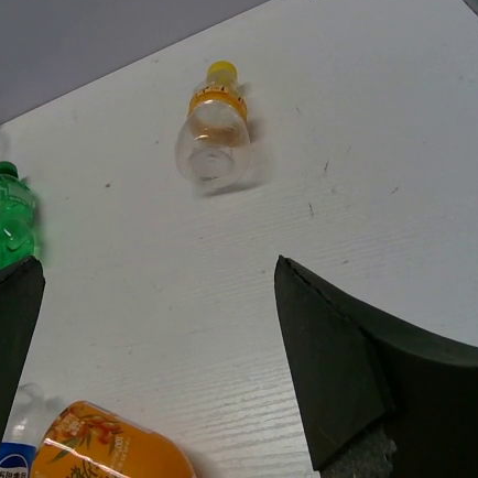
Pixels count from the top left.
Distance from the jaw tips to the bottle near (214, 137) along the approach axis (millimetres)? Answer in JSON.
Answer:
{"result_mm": 218}
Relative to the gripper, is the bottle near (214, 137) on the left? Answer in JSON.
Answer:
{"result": false}
